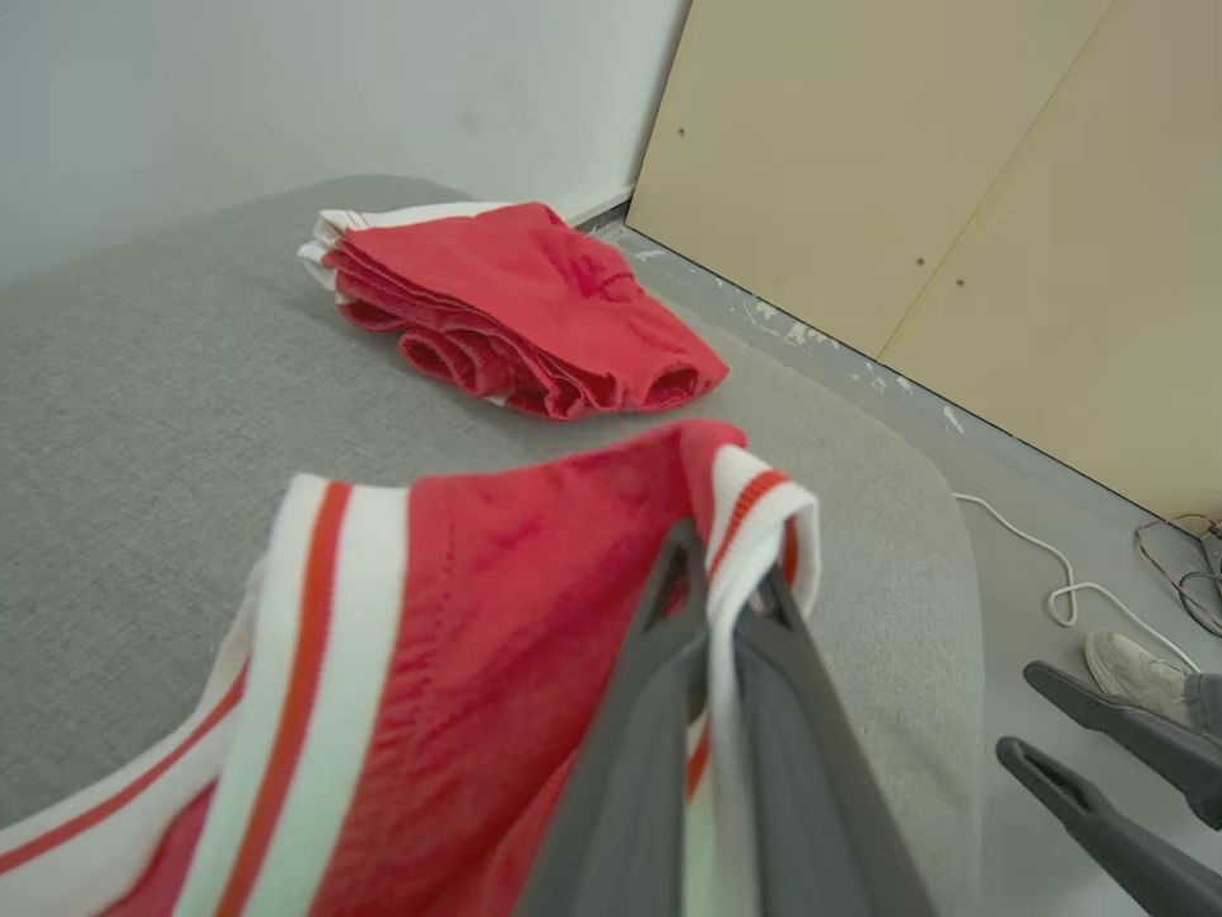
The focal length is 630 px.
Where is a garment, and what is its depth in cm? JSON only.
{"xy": [528, 322], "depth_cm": 25.6}
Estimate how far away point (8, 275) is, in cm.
36.6
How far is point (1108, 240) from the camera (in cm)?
104.5
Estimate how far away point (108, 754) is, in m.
0.146
